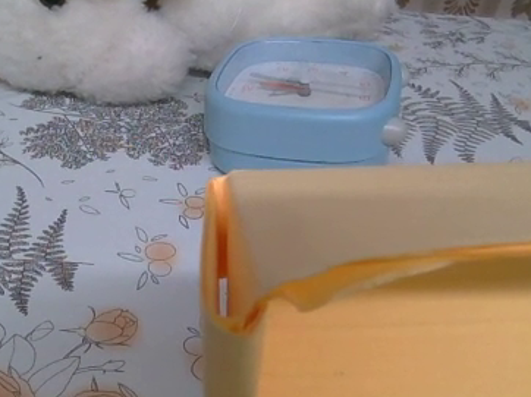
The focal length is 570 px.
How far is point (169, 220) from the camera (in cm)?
25.6
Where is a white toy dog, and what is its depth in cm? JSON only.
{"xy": [53, 2], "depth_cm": 27.9}
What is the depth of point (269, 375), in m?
0.106
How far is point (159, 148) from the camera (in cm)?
29.6
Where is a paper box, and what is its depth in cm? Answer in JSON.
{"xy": [456, 334], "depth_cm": 10.6}
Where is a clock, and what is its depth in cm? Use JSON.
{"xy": [314, 117], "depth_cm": 24.2}
